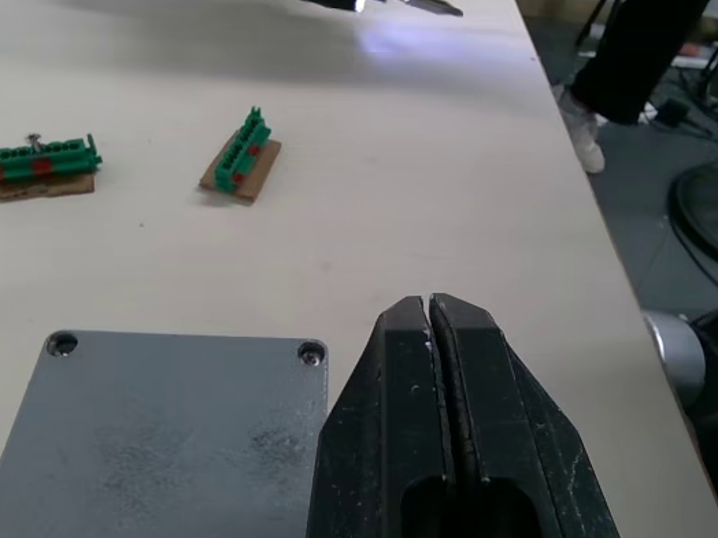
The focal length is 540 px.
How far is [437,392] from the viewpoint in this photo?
0.222 feet

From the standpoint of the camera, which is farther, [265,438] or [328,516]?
[265,438]

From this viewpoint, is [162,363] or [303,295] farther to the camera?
[303,295]

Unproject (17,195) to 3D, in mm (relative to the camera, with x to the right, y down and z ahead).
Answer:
(-147, -32, 233)

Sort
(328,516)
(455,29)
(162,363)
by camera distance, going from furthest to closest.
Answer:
(455,29), (162,363), (328,516)

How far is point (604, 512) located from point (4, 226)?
24.6cm

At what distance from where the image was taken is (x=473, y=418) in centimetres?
6.3

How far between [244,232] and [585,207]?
0.562ft

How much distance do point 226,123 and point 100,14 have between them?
0.124 meters

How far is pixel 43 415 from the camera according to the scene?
0.412 ft

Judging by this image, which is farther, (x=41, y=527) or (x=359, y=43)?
(x=359, y=43)

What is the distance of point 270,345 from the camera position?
14.5 cm

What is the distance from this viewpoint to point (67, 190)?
23.8cm

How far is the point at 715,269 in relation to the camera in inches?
49.11

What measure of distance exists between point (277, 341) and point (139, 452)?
0.139ft

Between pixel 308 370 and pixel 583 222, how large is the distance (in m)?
0.183

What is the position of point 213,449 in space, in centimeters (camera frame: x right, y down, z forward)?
(-3.4, 4.2, 12.6)

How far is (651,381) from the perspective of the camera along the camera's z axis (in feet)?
0.699

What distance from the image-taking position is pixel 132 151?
25.9cm

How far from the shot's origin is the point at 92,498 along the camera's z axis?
0.380ft

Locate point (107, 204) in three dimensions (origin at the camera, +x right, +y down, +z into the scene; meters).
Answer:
(-0.110, -0.028, 0.238)

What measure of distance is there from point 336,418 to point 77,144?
0.724 feet

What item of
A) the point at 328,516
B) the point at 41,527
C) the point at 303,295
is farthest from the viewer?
the point at 303,295
